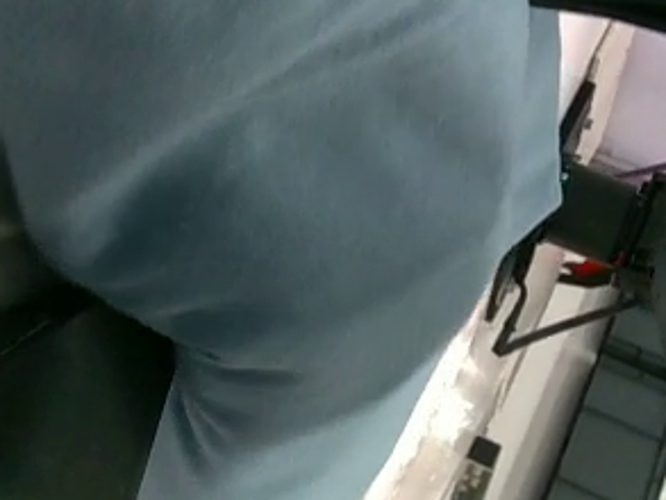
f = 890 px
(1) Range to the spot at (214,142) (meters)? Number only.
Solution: 0.110
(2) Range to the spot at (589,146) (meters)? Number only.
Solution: 0.843
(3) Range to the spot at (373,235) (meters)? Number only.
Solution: 0.131
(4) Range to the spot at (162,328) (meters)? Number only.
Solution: 0.130
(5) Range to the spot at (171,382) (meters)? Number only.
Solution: 0.149
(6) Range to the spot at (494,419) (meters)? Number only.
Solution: 1.083
